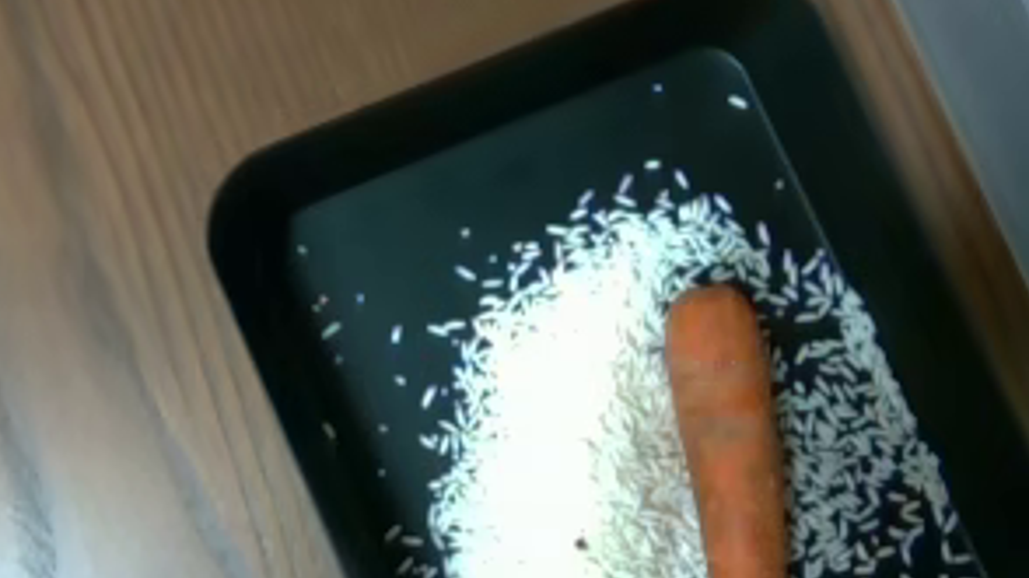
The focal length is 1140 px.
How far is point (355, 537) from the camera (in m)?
0.334
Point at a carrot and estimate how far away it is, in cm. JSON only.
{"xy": [719, 359], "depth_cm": 32.5}
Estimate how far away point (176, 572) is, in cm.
33.7
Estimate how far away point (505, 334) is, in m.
0.348
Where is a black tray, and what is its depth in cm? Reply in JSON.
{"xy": [432, 180], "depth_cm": 35.4}
